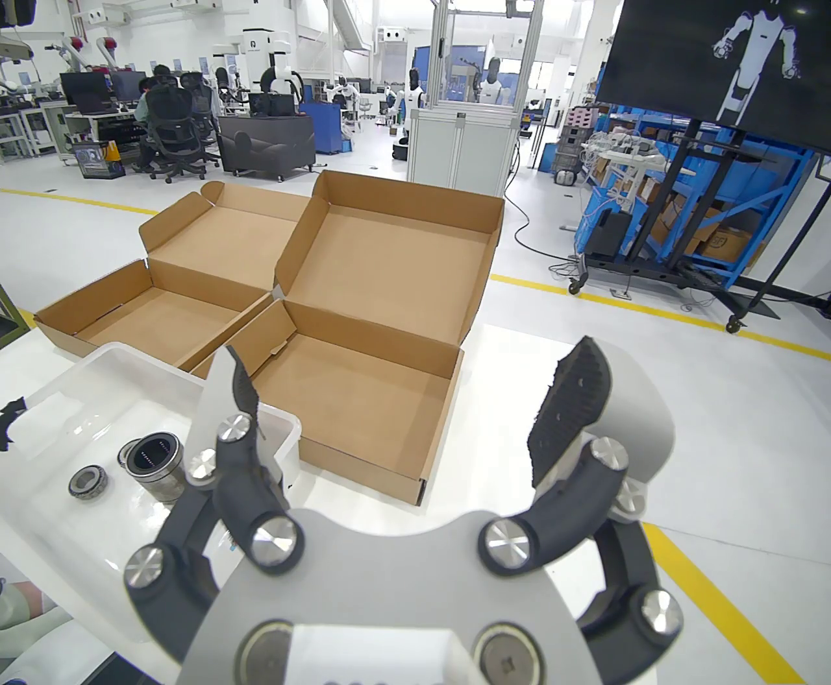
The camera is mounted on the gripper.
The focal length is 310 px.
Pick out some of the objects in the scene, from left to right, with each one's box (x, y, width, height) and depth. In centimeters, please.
open brown cardboard box: [35, 258, 238, 112], 56.6 cm
metal bearing ring: [68, 464, 40, 36], 33.4 cm
large black monitor: [110, 71, 36, 31], 320.2 cm
metal cylindrical part: [125, 433, 62, 70], 32.2 cm
open brown cardboard box: [140, 181, 170, 109], 64.2 cm
black office chair: [146, 85, 60, 98], 294.9 cm
black office chair: [180, 71, 41, 96], 332.8 cm
open brown cardboard box: [228, 171, 276, 333], 50.4 cm
blue cabinet: [299, 102, 43, 52], 404.9 cm
white humanoid robot: [391, 67, 32, 79], 412.1 cm
white humanoid robot: [479, 58, 29, 46], 248.0 cm

